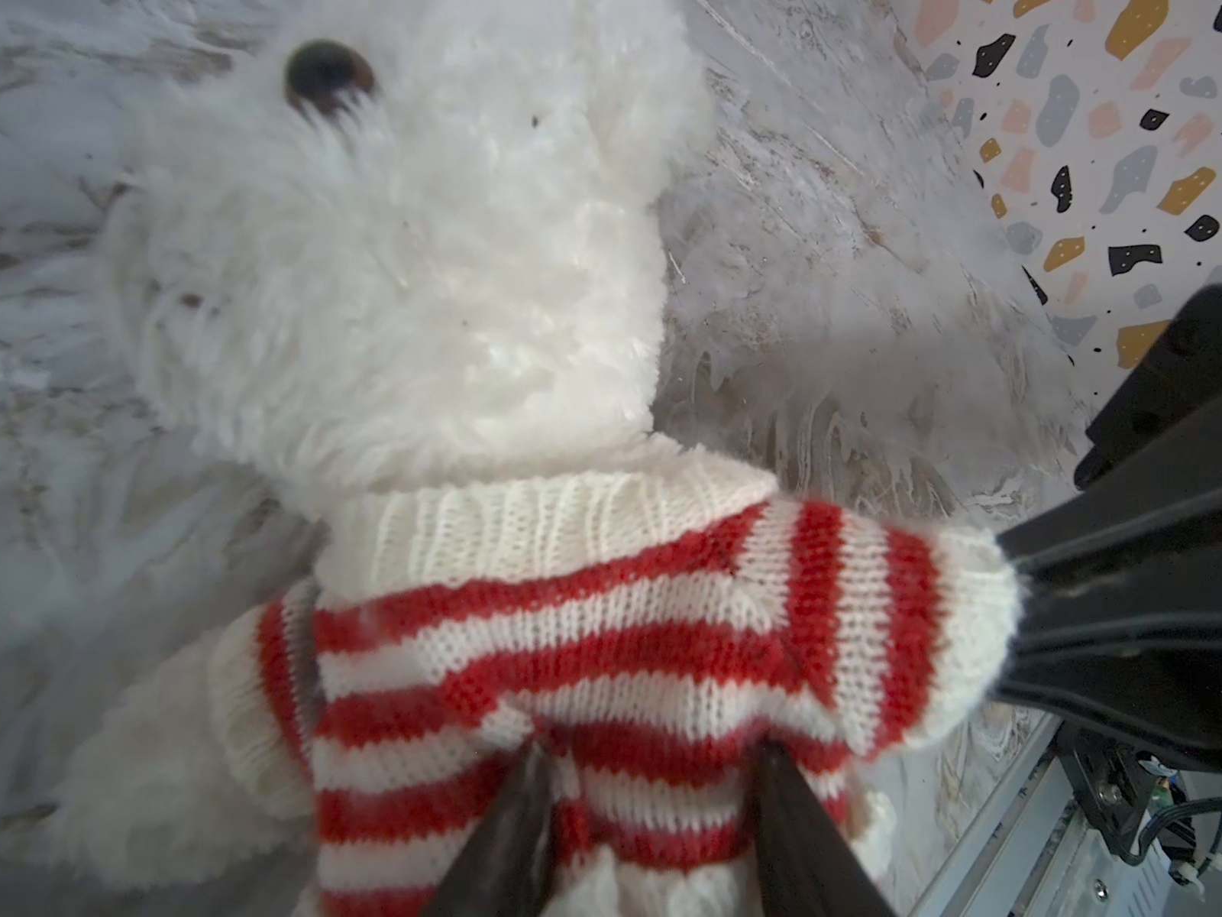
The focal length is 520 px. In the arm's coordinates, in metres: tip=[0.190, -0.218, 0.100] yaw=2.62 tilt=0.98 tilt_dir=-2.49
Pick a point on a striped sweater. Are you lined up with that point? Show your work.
Striped sweater: at (563, 635)
Spot straight below the gripper: (648, 781)
Gap right in the picture ≈ -0.021 m
Gap up in the picture ≈ 0.022 m
Picture right, in the arm's axes = (cos(yaw), sin(yaw)) = (cos(2.62), sin(2.62)) = (-0.867, 0.498)
Picture up, in the arm's axes = (-sin(yaw), cos(yaw)) = (-0.498, -0.867)
Move = gap right × picture right + gap up × picture up = -0.021 × (-0.867, 0.498) + 0.022 × (-0.498, -0.867) = (0.007, -0.030) m
Goal = tip + move = (0.190, -0.218) + (0.007, -0.030) = (0.197, -0.248) m
Distance to move = √(0.007² + (-0.030)²) = 0.031 m
Lined up (within 0.02 m)? 0.031 ≥ 0.02, so no
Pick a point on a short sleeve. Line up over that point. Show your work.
Short sleeve: at (253, 698)
Spot straight below the gripper: (648, 781)
Gap right in the picture ≈ -0.066 m
Gap up in the picture ≈ 0.014 m
Picture right, in the arm's axes = (cos(yaw), sin(yaw)) = (cos(2.62), sin(2.62)) = (-0.867, 0.498)
Picture up, in the arm's axes = (-sin(yaw), cos(yaw)) = (-0.498, -0.867)
Move = gap right × picture right + gap up × picture up = -0.066 × (-0.867, 0.498) + 0.014 × (-0.498, -0.867) = (0.050, -0.045) m
Goal = tip + move = (0.190, -0.218) + (0.050, -0.045) = (0.240, -0.263) m
Distance to move = √(0.050² + (-0.045)²) = 0.067 m
Lined up already (within 0.02 m)? 0.067 ≥ 0.02, so no
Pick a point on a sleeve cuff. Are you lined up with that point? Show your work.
Sleeve cuff: at (968, 627)
Spot straight below the gripper: (648, 781)
Gap right in the picture ≈ 0.028 m
Gap up in the picture ≈ 0.021 m
Picture right, in the arm's axes = (cos(yaw), sin(yaw)) = (cos(2.62), sin(2.62)) = (-0.867, 0.498)
Picture up, in the arm's axes = (-sin(yaw), cos(yaw)) = (-0.498, -0.867)
Move = gap right × picture right + gap up × picture up = 0.028 × (-0.867, 0.498) + 0.021 × (-0.498, -0.867) = (-0.035, -0.004) m
Goal = tip + move = (0.190, -0.218) + (-0.035, -0.004) = (0.155, -0.222) m
Distance to move = √((-0.035)² + (-0.004)²) = 0.035 m
Lined up (within 0.02 m)? 0.035 ≥ 0.02, so no
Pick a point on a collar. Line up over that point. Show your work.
Collar: at (532, 520)
Spot straight below the gripper: (648, 781)
Gap right in the picture ≈ -0.028 m
Gap up in the picture ≈ 0.039 m
Picture right, in the arm's axes = (cos(yaw), sin(yaw)) = (cos(2.62), sin(2.62)) = (-0.867, 0.498)
Picture up, in the arm's axes = (-sin(yaw), cos(yaw)) = (-0.498, -0.867)
Move = gap right × picture right + gap up × picture up = -0.028 × (-0.867, 0.498) + 0.039 × (-0.498, -0.867) = (0.005, -0.048) m
Goal = tip + move = (0.190, -0.218) + (0.005, -0.048) = (0.195, -0.266) m
Distance to move = √(0.005² + (-0.048)²) = 0.048 m
Lined up already (within 0.02 m)? 0.048 ≥ 0.02, so no
